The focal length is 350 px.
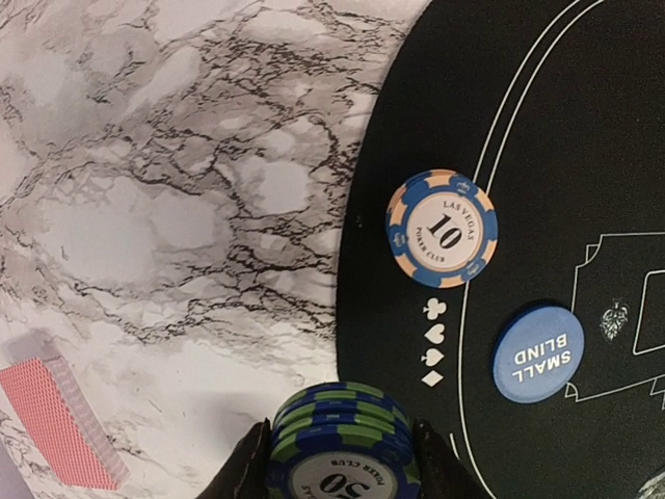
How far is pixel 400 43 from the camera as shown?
0.121 meters

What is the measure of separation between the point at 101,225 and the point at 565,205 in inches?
8.24

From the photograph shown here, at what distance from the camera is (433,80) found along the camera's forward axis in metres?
0.121

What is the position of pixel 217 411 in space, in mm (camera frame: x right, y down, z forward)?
(-59, 75, 153)

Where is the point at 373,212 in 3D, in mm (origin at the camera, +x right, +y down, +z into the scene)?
(13, -17, 131)

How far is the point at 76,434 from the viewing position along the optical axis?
5.68 inches

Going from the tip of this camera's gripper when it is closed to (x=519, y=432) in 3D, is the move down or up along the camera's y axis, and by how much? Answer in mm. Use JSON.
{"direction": "down", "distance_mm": 37}

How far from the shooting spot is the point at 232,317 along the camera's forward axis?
5.67 inches

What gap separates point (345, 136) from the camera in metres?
0.129

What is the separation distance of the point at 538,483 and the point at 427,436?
0.490ft

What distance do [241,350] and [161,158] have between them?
0.297 feet

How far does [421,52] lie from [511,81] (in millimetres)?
39

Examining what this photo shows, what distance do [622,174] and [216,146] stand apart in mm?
182

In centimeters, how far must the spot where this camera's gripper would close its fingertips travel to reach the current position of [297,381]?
5.9

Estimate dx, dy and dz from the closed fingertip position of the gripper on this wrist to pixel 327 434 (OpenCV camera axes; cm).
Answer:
(-0.4, -1.3, -2.1)

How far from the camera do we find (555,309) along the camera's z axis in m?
0.132

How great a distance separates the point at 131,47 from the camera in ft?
0.407

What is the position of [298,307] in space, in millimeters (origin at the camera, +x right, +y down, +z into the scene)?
(-17, 21, 142)

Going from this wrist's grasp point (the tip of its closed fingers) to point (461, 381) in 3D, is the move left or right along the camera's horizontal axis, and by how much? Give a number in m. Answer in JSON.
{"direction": "right", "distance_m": 0.053}

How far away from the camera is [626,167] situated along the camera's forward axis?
12.2 cm

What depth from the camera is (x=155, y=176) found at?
0.135m

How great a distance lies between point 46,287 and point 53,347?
0.037 metres
